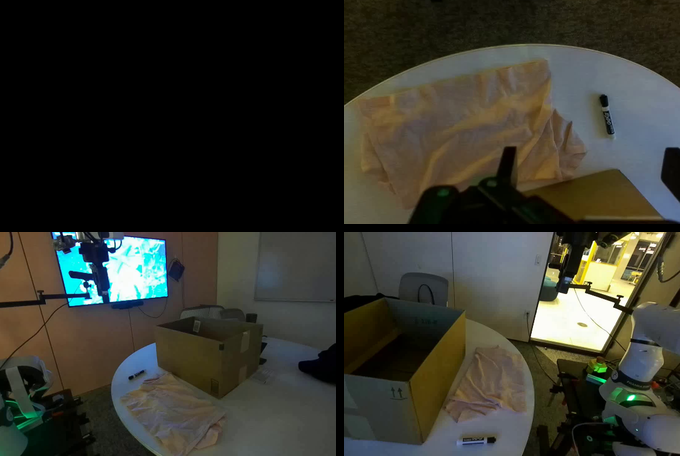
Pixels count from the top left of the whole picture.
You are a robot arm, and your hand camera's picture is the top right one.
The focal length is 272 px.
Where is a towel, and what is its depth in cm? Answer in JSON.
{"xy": [464, 124], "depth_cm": 60.0}
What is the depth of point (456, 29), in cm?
119.1
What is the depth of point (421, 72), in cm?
55.0
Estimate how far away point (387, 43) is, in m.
1.16
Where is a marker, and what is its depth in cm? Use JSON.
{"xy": [608, 117], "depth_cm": 65.4}
